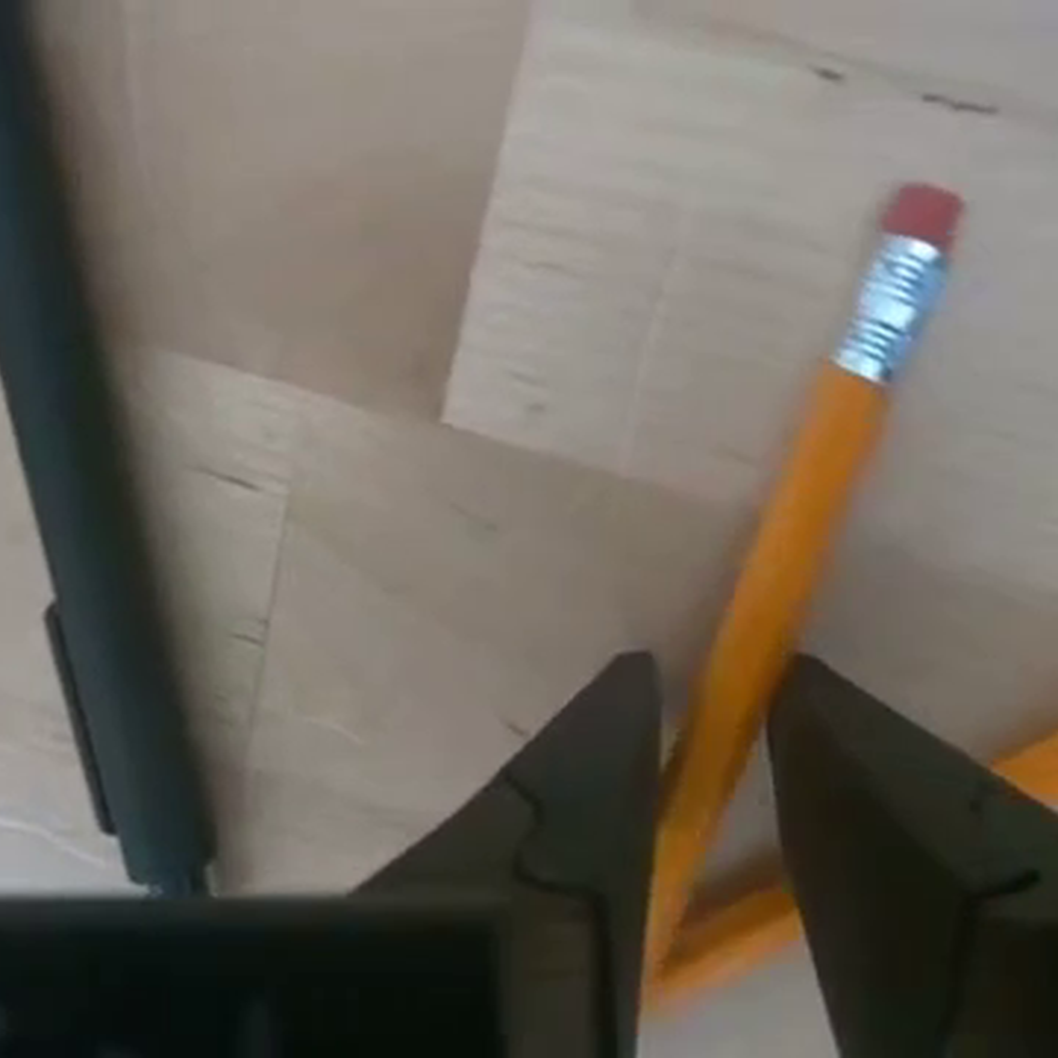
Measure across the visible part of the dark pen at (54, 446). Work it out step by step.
Actual size ≈ 1.1 cm
Edges: (19, 454), (116, 432)
Apparent size = √((116 - 19)² + (454 - 432)²) = 99 px
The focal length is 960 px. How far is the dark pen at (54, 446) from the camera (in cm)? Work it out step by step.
Depth = focal length × actual size / apparent size = 960 × 1.1 / 99 = 10.7 cm
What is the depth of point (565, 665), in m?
0.104
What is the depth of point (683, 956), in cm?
10.6
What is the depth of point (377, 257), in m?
0.099
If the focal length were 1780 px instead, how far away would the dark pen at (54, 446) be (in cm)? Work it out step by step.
Depth = focal length × actual size / apparent size = 1780 × 1.1 / 99 = 19.8 cm
